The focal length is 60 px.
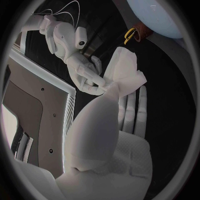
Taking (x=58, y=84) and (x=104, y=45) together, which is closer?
(x=104, y=45)

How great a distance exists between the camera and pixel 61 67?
107.8cm

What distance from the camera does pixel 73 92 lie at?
1.434 m

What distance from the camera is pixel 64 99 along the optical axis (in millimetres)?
1213

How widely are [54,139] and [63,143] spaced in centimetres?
18.8

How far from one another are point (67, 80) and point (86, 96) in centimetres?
80.6

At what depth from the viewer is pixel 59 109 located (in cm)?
104.6

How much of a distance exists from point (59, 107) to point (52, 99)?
9.25 inches

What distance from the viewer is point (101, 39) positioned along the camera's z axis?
2.544 feet

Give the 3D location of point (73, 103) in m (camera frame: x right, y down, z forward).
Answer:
(-0.709, 0.056, 1.351)

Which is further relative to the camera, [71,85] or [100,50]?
[71,85]

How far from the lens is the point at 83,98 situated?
111.7 centimetres

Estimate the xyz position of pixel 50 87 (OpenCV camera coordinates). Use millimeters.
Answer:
(-1193, -249, 1003)

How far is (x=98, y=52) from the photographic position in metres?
0.933

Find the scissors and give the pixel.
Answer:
(130, 36)

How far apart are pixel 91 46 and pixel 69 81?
3.078 feet

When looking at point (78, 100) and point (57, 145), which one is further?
point (78, 100)

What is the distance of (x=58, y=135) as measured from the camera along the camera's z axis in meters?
0.862
